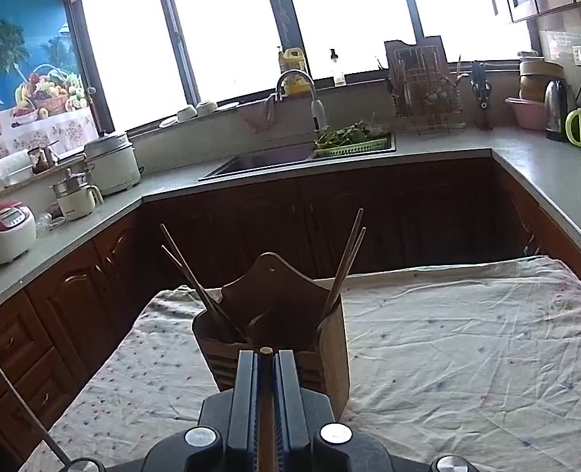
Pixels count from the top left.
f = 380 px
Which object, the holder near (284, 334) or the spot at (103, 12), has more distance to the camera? the spot at (103, 12)
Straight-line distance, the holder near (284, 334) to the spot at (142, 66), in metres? 2.29 m
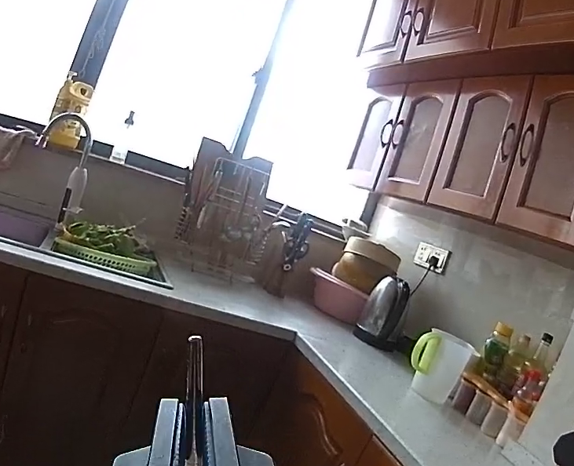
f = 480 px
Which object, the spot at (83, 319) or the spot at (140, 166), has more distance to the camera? the spot at (140, 166)
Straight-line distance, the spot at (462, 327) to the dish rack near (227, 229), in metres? 0.83 m
